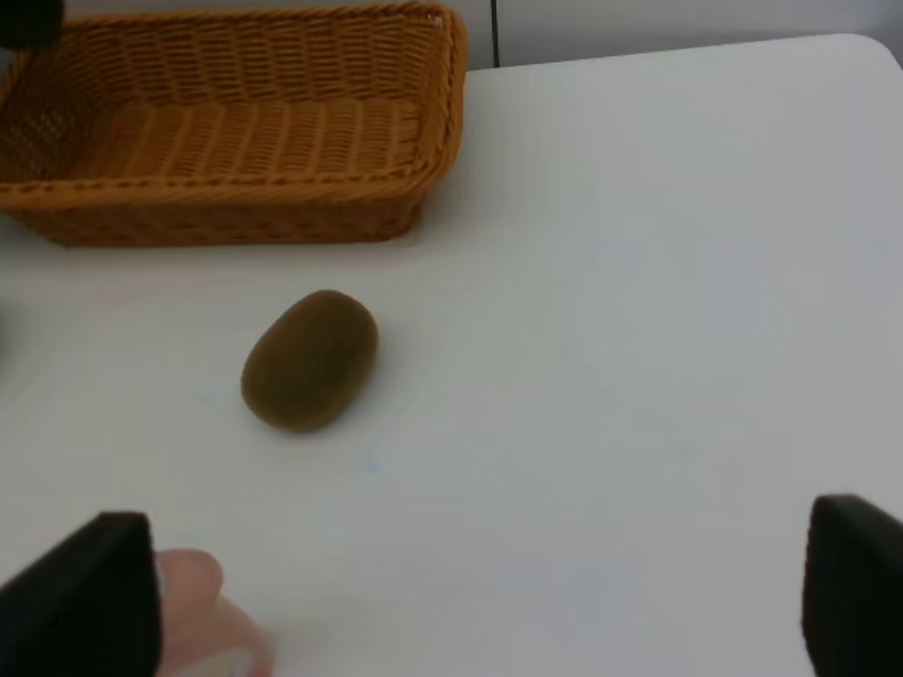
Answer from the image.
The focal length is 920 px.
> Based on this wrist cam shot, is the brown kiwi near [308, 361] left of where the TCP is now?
Yes
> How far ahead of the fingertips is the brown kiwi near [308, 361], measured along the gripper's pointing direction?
313mm
